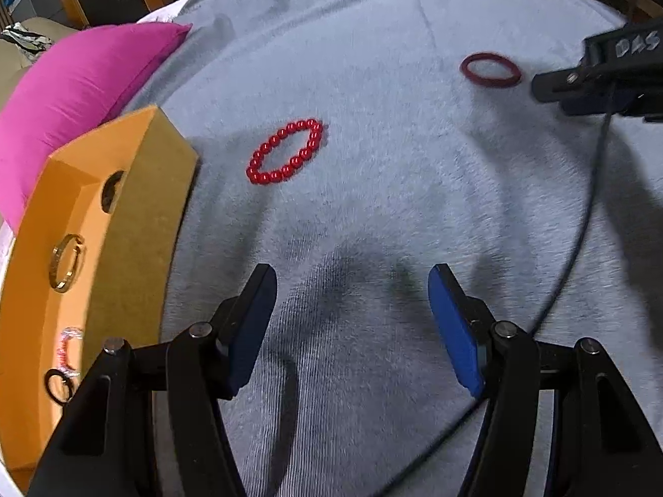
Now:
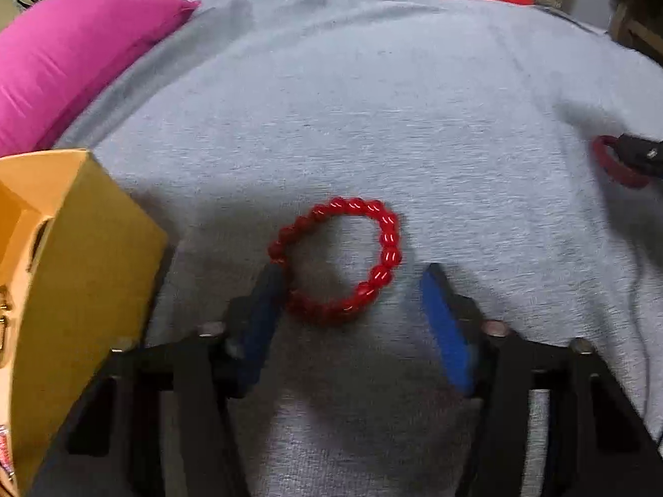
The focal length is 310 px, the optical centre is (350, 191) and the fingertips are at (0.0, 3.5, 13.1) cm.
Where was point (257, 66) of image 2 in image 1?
[241, 64]
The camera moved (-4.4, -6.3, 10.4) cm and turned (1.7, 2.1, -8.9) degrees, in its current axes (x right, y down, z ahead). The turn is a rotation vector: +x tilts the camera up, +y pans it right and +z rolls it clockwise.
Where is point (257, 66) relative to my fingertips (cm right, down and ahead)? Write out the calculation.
In image 1: (241, 64)
Lens distortion: too large to triangulate
Estimated depth ≈ 25.4 cm
Right of the camera ≈ -8.4 cm
Down from the camera ≈ -11.3 cm
From the fingertips = (right, down, depth) − fingertips = (-8.4, -11.3, 25.4) − (0.0, 3.5, 13.1) = (-8.4, -14.8, 12.3) cm
Between the fingers? no
